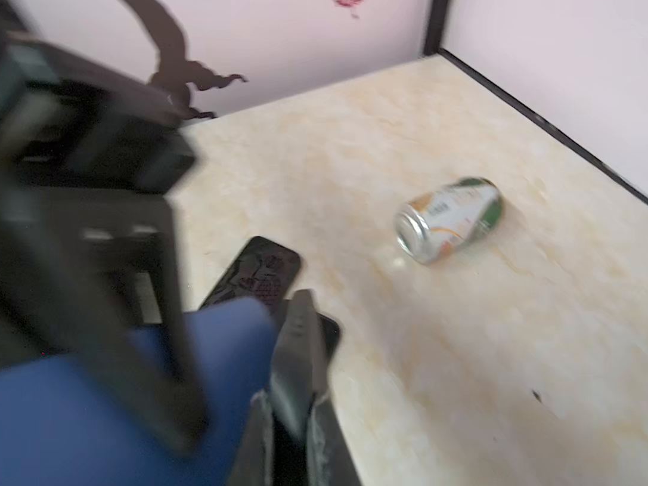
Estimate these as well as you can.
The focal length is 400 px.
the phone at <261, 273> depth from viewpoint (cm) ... 45.8
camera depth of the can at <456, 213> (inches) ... 17.1
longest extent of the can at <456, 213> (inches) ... 4.8
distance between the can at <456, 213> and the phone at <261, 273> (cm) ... 22.5
